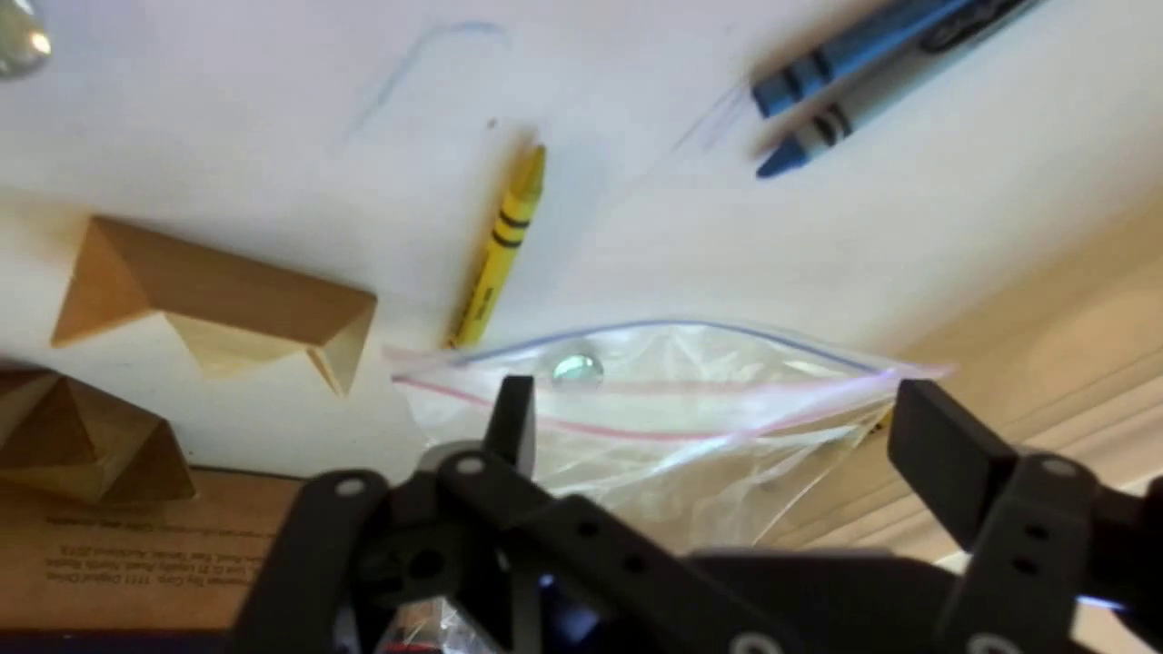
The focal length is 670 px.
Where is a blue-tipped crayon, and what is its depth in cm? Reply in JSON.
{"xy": [950, 33], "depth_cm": 14.1}
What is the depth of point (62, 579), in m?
0.183
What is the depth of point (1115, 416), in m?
0.220
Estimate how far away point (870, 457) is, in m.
0.301
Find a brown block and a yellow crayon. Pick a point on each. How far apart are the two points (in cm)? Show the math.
Brown block: at (252, 312), depth ~ 15.2 cm
Yellow crayon: at (522, 193), depth ~ 15.2 cm
Gap in the image plane ~ 6.7 cm
Depth gap = 15.2 - 15.2 = 0.0 cm
Total distance = sqrt(gap in the image plane**2 + depth gap**2) = sqrt(6.7**2 + 0.0**2) = 6.7 cm
